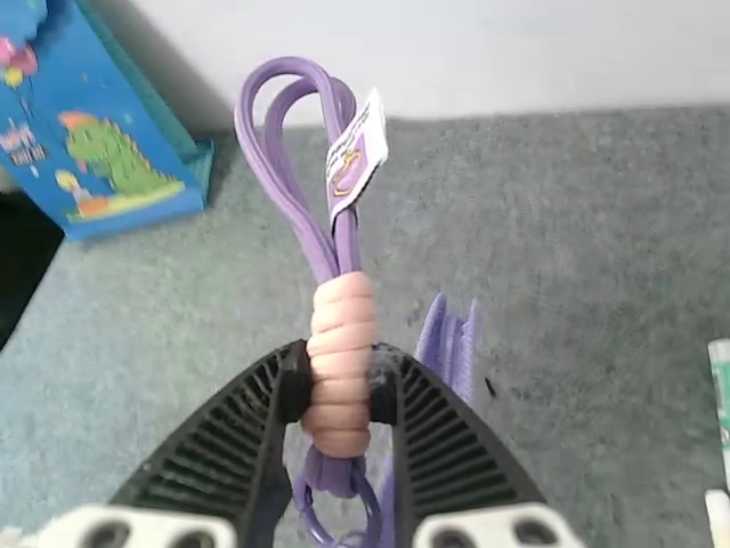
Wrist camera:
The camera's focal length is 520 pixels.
1. Is it the case that pixel [496, 26] lies farther from the camera than pixel [248, 59]?
Nope
2. Camera-to-pixel [46, 109] range?
43.1 centimetres
3. depth from camera for pixel [516, 430]
32.2 centimetres
4. Tell me which of pixel [611, 74] and pixel [187, 190] is more distant from the lens.
Pixel [187, 190]
5. Can you tell if pixel [230, 425] is more than 5 centimetres away from the camera?
Yep
6. what is distance between pixel [46, 109] and pixel [248, 59]
17.1 centimetres
